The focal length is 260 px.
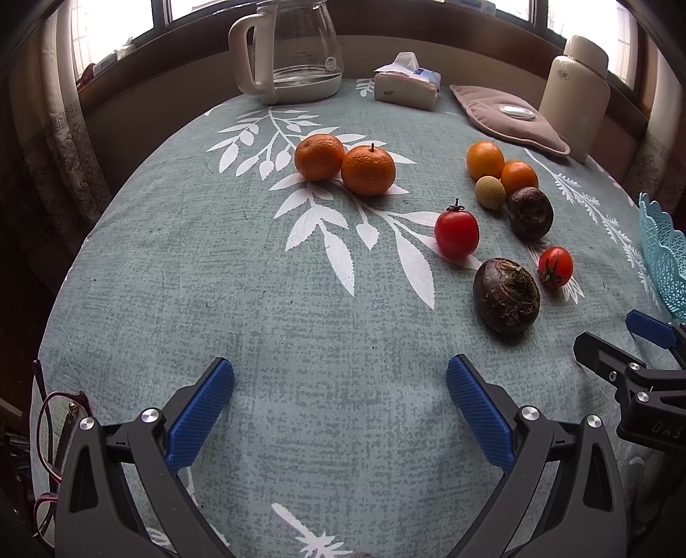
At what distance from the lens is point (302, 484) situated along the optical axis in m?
0.082

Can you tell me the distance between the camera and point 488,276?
0.122m

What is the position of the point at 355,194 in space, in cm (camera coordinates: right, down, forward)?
(1.1, -6.6, 18.8)

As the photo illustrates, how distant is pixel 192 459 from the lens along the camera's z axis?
62mm

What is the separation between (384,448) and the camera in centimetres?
9.1

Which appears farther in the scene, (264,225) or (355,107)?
(355,107)

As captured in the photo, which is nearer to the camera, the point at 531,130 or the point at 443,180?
the point at 443,180

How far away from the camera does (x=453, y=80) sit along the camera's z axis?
16.87 inches

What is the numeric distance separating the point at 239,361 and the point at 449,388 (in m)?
0.097

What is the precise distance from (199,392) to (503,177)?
0.796ft

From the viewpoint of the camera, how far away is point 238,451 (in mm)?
88

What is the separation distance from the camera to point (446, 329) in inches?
4.88

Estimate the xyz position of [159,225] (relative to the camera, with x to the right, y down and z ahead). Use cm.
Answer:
(-14.2, -4.5, 16.8)

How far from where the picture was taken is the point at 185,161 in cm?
22.0

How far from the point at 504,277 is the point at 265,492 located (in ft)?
0.491

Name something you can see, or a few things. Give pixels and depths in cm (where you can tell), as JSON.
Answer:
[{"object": "leaf-print tablecloth", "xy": [266, 301], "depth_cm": 13.2}, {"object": "glass kettle", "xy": [296, 52]}, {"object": "tissue pack", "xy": [407, 84], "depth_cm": 29.1}]

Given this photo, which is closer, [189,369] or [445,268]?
[189,369]

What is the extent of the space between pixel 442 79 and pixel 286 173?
0.513m
